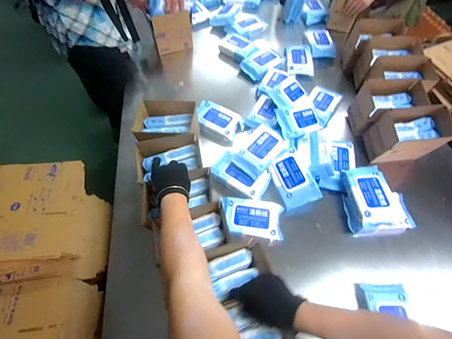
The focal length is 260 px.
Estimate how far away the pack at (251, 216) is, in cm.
70.1
